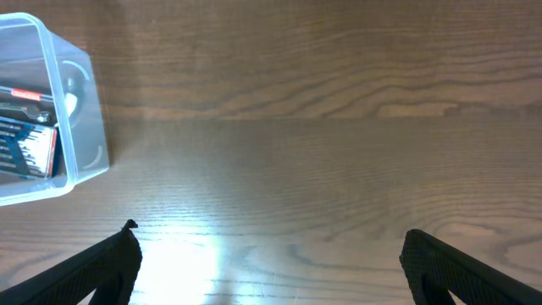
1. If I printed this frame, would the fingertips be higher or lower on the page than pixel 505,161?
lower
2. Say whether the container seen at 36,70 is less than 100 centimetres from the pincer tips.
yes
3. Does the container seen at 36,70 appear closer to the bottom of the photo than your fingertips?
no
